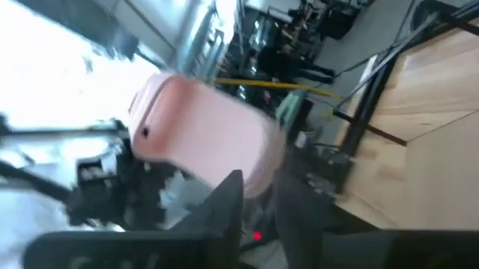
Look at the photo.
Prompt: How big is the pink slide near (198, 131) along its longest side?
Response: 18.6 centimeters.

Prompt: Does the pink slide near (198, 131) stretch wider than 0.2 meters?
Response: No.

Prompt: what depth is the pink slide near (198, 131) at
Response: 27.3 centimeters.

